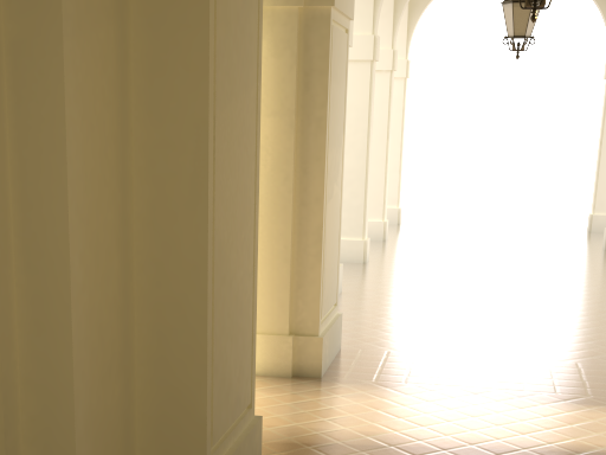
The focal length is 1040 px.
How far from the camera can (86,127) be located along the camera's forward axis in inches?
212

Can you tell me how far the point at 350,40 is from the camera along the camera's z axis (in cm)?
1571

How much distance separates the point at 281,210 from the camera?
1048 centimetres

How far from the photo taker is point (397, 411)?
9.42 metres

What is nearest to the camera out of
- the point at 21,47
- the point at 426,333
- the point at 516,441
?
the point at 21,47

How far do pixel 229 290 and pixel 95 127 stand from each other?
5.18 ft

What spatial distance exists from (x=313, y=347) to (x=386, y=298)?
207 inches

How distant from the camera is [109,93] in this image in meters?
5.71

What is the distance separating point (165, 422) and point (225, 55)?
2201 millimetres

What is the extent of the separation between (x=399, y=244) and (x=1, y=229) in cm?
1803

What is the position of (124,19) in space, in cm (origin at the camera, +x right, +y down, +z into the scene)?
(-98, -112, 593)

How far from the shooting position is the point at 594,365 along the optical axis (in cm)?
1157

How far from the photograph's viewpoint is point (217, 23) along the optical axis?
613 cm

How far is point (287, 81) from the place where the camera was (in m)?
10.4

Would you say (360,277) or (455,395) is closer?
(455,395)

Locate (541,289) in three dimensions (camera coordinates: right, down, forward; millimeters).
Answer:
(3807, 1014, 16939)

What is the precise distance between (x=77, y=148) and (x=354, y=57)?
1441 centimetres

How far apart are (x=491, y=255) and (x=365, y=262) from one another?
3.07 meters

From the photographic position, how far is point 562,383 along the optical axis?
35.1 feet

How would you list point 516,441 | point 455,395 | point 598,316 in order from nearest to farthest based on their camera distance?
point 516,441 < point 455,395 < point 598,316

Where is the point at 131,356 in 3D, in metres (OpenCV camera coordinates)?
(-1.02, 0.76, 6.15)

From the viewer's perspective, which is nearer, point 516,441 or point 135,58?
point 135,58

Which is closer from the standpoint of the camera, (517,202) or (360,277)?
(360,277)
